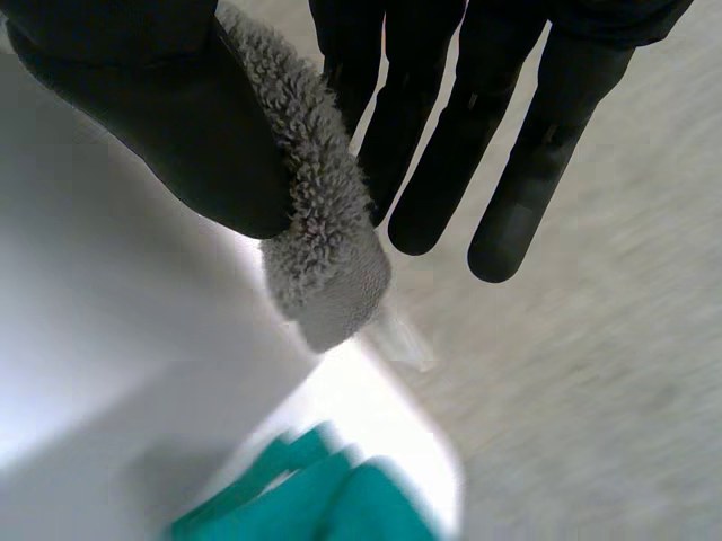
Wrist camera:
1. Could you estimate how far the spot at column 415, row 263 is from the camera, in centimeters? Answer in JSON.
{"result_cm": 57.9}
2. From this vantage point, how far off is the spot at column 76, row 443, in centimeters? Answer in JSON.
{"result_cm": 28.7}
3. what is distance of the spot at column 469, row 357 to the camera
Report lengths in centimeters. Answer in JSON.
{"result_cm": 57.9}
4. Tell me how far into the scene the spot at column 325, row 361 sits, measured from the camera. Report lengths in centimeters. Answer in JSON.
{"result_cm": 60.1}
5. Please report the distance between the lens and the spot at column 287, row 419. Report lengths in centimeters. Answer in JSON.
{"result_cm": 46.6}
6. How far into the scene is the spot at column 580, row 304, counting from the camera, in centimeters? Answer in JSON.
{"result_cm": 53.4}
